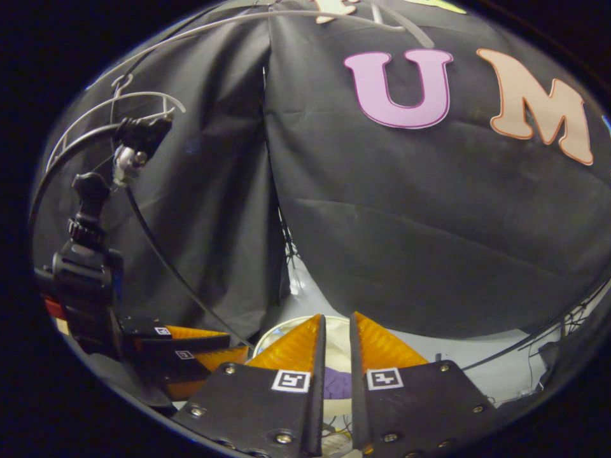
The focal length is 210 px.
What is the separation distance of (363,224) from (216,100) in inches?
27.23

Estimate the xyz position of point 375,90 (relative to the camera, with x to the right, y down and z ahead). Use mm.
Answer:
(173, -438, 414)

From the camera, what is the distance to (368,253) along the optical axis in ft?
2.285

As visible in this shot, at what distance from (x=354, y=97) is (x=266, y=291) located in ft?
3.093

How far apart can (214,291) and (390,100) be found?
1.017 metres

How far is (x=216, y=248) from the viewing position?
29.10 inches

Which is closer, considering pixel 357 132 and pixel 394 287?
pixel 357 132

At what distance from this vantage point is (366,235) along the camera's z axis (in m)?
0.665

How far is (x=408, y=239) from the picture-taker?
22.29 inches

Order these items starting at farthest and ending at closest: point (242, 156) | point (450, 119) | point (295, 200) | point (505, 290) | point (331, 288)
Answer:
point (331, 288) > point (295, 200) > point (242, 156) > point (505, 290) > point (450, 119)

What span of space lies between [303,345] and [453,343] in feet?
3.345

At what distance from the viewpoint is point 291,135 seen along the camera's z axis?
661mm

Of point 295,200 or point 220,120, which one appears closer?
point 220,120

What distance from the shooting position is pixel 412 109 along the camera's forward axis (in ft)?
1.251

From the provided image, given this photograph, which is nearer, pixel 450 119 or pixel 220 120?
pixel 450 119

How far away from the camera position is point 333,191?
0.673 metres

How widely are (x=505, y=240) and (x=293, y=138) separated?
30.34 inches

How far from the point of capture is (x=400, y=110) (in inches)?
15.96

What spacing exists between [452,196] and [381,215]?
23.1 cm

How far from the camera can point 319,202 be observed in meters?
0.731

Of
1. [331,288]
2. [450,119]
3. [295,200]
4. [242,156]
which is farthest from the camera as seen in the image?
[331,288]

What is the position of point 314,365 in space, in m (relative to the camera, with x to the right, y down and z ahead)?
(0.002, 0.075, 0.078)

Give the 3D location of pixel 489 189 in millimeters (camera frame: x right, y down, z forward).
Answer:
(447, -118, 341)
